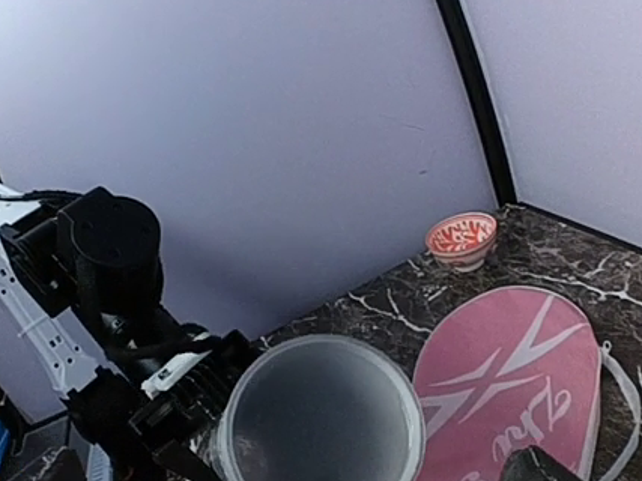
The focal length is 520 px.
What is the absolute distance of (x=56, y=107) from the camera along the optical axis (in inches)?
26.89

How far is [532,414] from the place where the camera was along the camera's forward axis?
1.572ft

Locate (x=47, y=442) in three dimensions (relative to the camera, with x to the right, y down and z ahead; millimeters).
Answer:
(-457, 347, 742)

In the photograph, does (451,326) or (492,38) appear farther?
(492,38)

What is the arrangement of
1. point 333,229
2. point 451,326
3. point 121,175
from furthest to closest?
point 333,229 > point 121,175 > point 451,326

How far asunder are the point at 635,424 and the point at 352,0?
727 mm

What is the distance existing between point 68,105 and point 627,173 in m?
0.822

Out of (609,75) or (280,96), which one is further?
(280,96)

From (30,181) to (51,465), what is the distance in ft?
2.426

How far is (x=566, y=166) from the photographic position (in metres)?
0.771

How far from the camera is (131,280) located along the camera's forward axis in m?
0.329

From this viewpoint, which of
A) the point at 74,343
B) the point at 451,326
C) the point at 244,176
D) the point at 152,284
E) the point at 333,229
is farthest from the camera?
the point at 333,229

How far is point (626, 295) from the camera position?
1.905 feet

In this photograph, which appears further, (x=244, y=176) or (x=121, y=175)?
(x=244, y=176)

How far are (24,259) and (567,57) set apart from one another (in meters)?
0.715

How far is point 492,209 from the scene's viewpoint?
3.251 ft

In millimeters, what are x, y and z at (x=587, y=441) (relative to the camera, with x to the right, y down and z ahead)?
(251, 188, 417)

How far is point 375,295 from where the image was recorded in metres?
0.826

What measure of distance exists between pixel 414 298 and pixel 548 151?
0.335 metres

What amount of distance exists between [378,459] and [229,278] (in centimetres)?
69.7

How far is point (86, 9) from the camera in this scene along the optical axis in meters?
0.657

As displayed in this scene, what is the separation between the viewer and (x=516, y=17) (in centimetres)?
70.8

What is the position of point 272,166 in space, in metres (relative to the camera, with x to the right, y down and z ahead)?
(-0.077, -0.119, 0.821)
